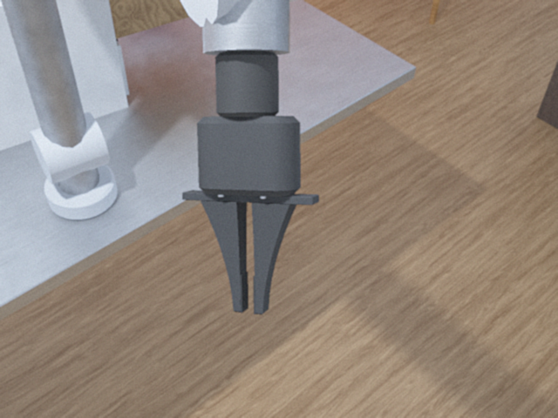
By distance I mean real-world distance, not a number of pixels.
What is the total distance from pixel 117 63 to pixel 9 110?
196 mm

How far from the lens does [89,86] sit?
116.6 centimetres

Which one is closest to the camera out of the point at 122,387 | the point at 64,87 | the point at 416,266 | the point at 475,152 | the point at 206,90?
the point at 64,87

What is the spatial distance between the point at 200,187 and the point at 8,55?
691mm

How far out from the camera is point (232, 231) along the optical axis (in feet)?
1.672

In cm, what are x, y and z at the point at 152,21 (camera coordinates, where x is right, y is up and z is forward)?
(-22.1, 32.8, 117.2)

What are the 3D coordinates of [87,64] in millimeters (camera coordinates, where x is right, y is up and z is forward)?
(-324, 244, 1136)

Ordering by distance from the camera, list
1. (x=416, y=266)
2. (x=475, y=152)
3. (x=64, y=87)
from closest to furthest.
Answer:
(x=64, y=87) < (x=416, y=266) < (x=475, y=152)

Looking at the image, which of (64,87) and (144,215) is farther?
(144,215)

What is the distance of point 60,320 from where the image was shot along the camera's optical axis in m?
1.841

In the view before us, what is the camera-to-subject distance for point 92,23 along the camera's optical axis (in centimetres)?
109.2

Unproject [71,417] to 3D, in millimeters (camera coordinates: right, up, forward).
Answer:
(-509, -513, 1652)

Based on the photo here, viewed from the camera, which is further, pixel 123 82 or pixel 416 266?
pixel 416 266

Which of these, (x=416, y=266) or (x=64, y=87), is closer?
(x=64, y=87)

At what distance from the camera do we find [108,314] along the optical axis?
1858 millimetres

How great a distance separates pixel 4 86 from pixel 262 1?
0.755 meters

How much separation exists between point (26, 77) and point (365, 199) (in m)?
1.438

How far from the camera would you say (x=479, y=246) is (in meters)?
2.051

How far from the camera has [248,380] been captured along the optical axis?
5.677 feet

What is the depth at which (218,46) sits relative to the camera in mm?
468

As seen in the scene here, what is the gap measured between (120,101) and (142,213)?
0.271m

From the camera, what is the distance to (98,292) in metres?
1.909

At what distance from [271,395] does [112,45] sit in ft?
3.198
